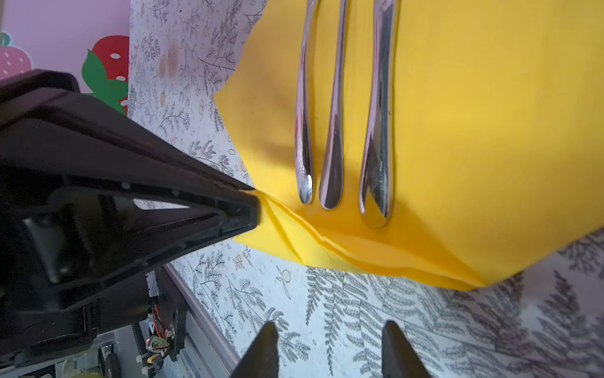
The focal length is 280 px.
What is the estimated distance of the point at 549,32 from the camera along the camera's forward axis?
76 mm

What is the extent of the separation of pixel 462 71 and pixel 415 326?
99mm

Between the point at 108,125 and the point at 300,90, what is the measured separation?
90 mm

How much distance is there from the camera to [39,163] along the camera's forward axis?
0.288 feet

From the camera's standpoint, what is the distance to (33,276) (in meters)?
0.10

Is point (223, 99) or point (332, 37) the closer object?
point (332, 37)

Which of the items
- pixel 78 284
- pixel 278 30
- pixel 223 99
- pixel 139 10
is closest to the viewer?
pixel 78 284

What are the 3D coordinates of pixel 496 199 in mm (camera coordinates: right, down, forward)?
(67, 3, 88)

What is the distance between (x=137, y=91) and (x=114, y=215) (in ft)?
1.43

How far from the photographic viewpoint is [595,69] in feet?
0.23

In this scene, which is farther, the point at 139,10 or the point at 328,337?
the point at 139,10

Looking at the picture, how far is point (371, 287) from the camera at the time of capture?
0.437ft

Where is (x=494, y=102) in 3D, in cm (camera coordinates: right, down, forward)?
(6.6, -2.8, 8.8)

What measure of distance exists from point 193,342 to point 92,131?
0.28m

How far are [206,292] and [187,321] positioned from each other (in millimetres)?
64

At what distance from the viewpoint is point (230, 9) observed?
0.23 metres

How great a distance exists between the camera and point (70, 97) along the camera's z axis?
0.11m

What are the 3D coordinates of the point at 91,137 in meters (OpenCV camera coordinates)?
(-0.070, -0.017, 0.102)

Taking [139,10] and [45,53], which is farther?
[45,53]

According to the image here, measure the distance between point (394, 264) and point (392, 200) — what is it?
0.03 metres

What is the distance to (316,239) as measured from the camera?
4.53 inches

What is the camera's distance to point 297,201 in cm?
17.1

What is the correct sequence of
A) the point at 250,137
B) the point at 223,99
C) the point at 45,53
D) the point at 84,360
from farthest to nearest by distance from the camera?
the point at 84,360 > the point at 45,53 > the point at 223,99 > the point at 250,137
